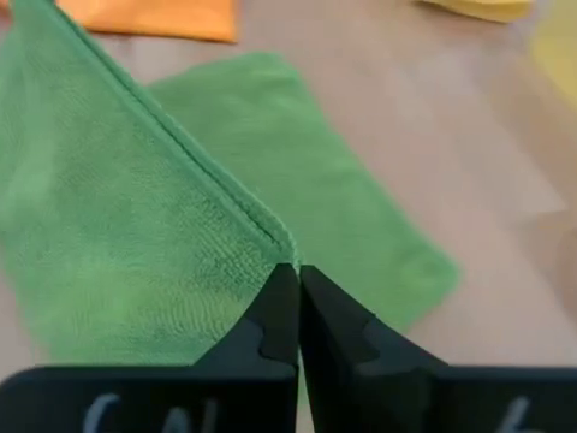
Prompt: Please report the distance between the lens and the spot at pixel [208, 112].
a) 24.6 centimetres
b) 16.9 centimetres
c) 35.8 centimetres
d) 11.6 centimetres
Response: a)

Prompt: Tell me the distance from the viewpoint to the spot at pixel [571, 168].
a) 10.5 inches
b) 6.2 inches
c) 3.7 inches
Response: a)

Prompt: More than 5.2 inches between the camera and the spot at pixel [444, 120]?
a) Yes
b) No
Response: a)

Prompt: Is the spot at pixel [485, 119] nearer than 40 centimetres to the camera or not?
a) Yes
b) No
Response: a)

